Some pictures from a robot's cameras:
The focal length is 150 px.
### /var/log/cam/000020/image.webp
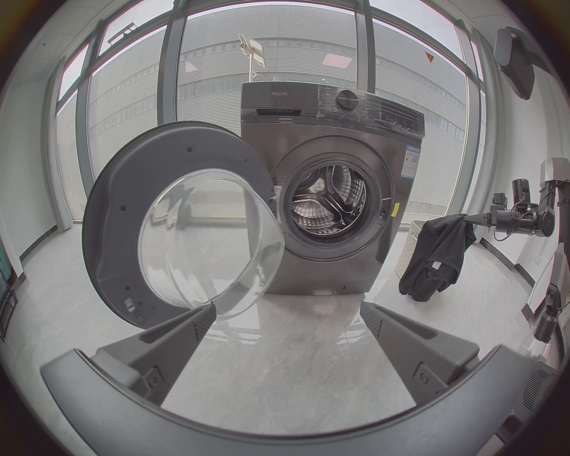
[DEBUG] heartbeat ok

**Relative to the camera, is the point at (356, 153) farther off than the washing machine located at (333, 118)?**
Yes

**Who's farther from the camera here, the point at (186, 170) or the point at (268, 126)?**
The point at (268, 126) is further away.

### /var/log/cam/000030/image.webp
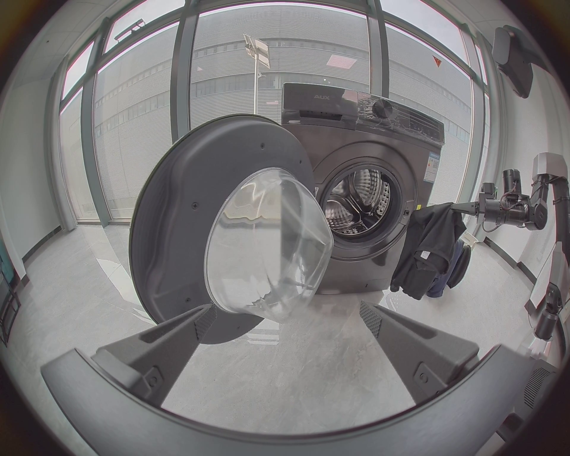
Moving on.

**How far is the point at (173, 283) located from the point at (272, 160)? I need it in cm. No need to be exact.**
My estimate is 22 cm.

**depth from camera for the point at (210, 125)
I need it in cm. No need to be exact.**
Roughly 15 cm from the viewpoint.

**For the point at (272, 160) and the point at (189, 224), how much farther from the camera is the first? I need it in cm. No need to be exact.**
Something like 9 cm.

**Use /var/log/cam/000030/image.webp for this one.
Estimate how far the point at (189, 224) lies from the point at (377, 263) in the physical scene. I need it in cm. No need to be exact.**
71 cm

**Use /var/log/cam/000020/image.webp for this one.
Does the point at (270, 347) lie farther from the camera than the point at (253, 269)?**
Yes

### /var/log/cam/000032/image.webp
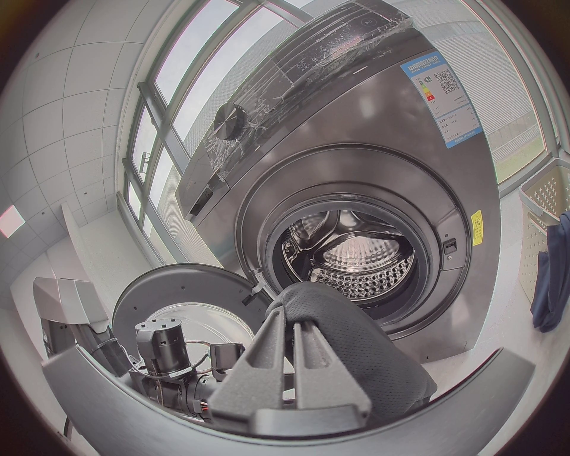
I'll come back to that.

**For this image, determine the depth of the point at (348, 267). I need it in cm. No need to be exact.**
Roughly 56 cm.

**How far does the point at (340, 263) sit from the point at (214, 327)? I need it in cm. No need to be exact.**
approx 49 cm

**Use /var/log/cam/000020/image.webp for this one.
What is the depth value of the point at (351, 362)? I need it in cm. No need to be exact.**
The depth is 44 cm.

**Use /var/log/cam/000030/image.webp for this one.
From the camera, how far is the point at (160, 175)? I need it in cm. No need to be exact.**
Roughly 12 cm from the viewpoint.

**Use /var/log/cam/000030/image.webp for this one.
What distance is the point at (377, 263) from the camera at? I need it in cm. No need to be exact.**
Depth: 62 cm.

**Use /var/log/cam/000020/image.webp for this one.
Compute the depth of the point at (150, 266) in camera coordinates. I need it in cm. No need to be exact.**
That's 19 cm.

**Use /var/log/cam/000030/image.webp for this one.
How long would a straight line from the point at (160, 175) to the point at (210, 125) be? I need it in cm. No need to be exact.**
~8 cm

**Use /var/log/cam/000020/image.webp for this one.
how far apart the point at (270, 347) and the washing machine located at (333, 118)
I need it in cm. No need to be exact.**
Best guess: 80 cm.

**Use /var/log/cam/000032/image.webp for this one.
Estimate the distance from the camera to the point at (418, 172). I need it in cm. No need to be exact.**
The depth is 14 cm.

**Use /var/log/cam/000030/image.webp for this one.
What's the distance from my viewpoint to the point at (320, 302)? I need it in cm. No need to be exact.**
70 cm or so.

